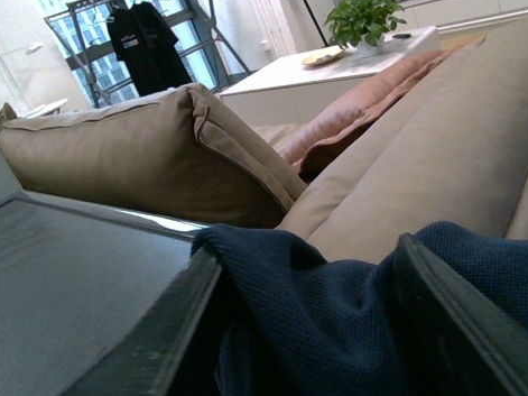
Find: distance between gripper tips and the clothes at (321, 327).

20 mm

